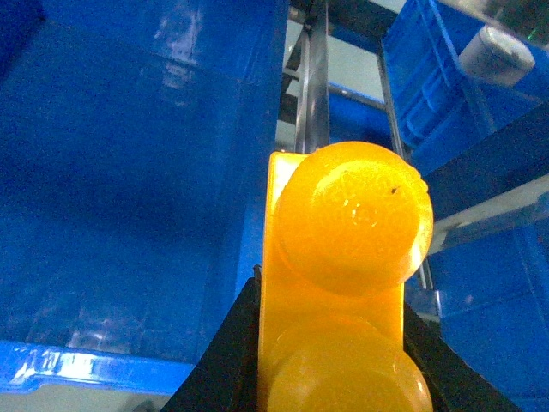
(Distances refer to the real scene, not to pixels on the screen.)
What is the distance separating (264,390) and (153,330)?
31.3 cm

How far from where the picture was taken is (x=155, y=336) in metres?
0.340

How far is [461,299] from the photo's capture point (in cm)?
44.3

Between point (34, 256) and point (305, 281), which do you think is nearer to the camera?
point (305, 281)

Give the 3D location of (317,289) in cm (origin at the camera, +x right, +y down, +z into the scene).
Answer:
(0.7, 1.5, 7.0)

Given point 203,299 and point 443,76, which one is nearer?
point 203,299

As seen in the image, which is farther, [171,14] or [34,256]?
[171,14]

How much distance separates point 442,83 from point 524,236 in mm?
336

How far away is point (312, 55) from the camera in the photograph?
745 millimetres

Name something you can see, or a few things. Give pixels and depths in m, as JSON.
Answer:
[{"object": "deep blue bin", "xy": [129, 190], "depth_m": 0.403}, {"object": "yellow block", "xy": [343, 258], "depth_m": 0.059}]

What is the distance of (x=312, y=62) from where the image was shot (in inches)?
28.78

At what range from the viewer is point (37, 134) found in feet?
1.322

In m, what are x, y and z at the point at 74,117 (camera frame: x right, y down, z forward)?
(-0.258, -0.120, 0.427)

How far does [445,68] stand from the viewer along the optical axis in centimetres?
58.8

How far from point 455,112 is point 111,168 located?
50.9 cm

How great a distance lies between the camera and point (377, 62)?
86.0cm

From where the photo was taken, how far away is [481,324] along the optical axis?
407 millimetres

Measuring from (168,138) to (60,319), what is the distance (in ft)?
0.800
